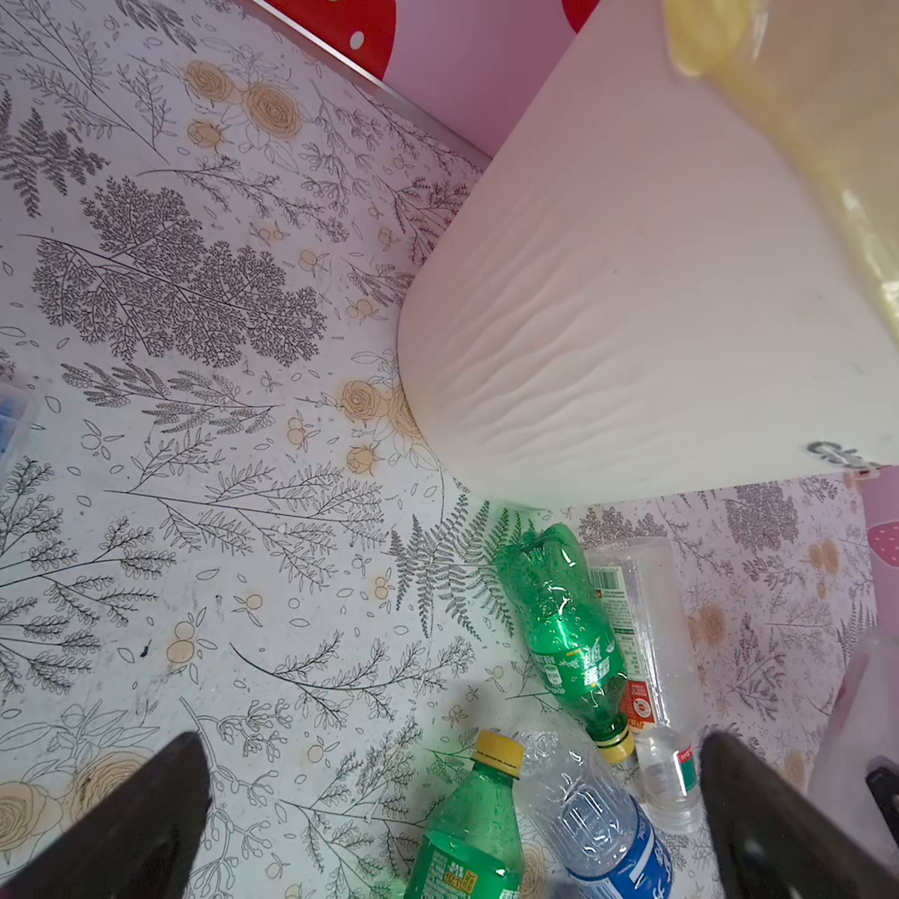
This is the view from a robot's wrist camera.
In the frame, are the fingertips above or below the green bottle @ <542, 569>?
below
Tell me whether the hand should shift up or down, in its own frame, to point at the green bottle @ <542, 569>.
down
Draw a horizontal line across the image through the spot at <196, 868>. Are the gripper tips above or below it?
above
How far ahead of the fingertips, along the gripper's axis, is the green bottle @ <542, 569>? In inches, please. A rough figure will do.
9
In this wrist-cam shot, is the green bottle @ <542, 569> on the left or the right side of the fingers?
right
